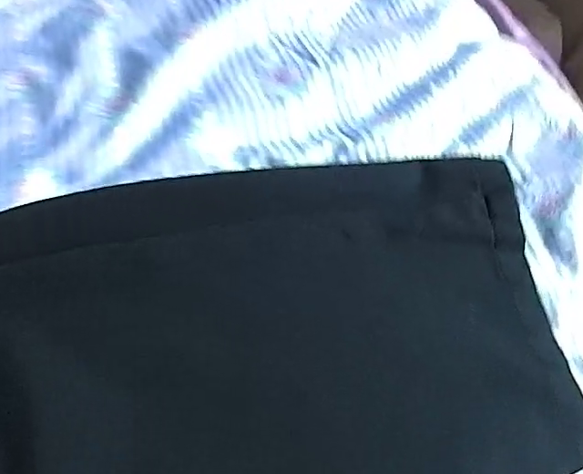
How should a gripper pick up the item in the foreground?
Pinch a fold of the dark fabric near its hemmed edge and lift slowly so the cloth beneath isn't dragged along.
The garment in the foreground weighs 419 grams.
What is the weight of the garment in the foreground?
419 grams
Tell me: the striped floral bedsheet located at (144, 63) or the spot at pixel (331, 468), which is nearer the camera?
the spot at pixel (331, 468)
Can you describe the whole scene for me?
A dark, nearly black piece of cloth fills the lower part of the view, with its hemmed edge and a corner visible. Behind it is a wrinkled blue and white striped cloth with faint pinkish marks. A bit of purple edging and a brownish area show in the top right corner.
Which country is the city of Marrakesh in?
Marrakesh is in Morocco.
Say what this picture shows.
A piece of dark fabric with a stitched hem, likely clothing, lies on a light blue and white patterned cloth.
